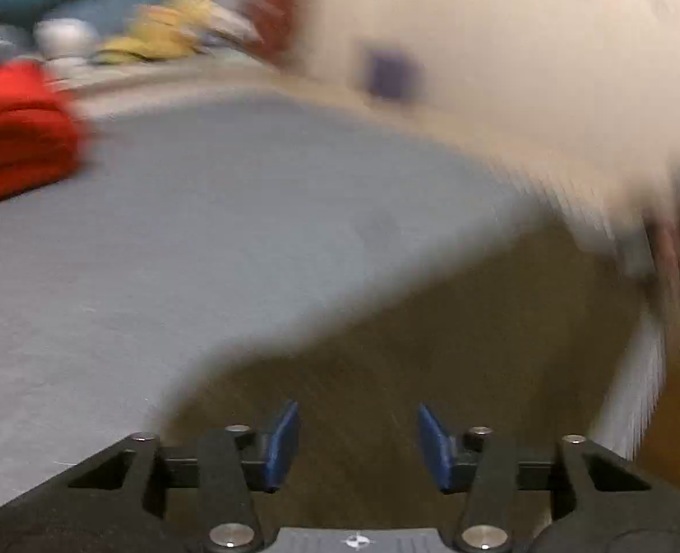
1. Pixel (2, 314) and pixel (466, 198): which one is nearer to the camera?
It's pixel (2, 314).
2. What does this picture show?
A blurry view past a gripper's two open jaws shows a grey surface with a large dark brown area on it, a red fabric-like bundle at the left and a pale wall behind.
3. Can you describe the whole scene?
A dark gripper with two blue-tipped fingers is at the bottom of the view, over a dark brown area beside a broad grey surface. A bright red, soft-looking bundle sits at the left edge, with a jumble of yellow, white and other coloured items behind it. A pale wall runs along the back, and much of the image is blurred.
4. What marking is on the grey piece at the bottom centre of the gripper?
It has a small round black-and-white target-like mark.
